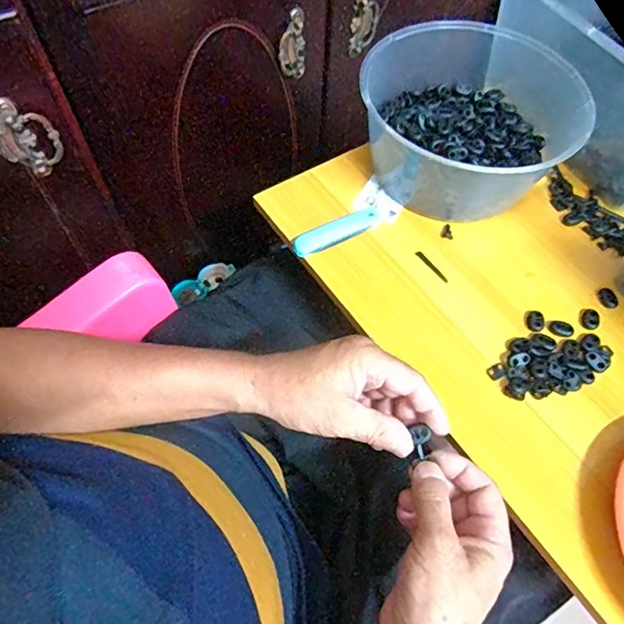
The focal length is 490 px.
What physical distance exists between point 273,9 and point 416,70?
0.183 metres

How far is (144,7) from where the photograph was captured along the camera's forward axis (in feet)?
1.594

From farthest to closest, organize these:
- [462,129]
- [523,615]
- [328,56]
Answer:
[328,56]
[462,129]
[523,615]

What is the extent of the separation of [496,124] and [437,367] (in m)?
0.297

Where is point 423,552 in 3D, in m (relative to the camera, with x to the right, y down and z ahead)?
(0.069, 0.148, 0.303)

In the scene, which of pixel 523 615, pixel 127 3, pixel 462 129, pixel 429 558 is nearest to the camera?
pixel 429 558

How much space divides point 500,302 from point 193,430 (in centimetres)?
31.3

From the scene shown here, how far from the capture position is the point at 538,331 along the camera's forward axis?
18.14 inches

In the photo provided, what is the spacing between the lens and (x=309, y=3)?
599mm

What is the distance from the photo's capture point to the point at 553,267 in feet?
1.652

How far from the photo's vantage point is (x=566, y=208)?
0.541m

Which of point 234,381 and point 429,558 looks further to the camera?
point 234,381

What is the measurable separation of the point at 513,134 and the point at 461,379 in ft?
0.963

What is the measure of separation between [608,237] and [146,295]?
484 millimetres

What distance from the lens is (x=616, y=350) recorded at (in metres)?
0.457

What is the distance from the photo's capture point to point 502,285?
0.492 metres

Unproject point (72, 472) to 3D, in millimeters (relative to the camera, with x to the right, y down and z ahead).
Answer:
(-146, 98, 299)

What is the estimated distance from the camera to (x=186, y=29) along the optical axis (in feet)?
1.744

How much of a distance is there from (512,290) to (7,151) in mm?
505

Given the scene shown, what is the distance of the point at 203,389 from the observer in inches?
13.64

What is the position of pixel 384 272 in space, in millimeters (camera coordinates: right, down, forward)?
(73, -40, 493)
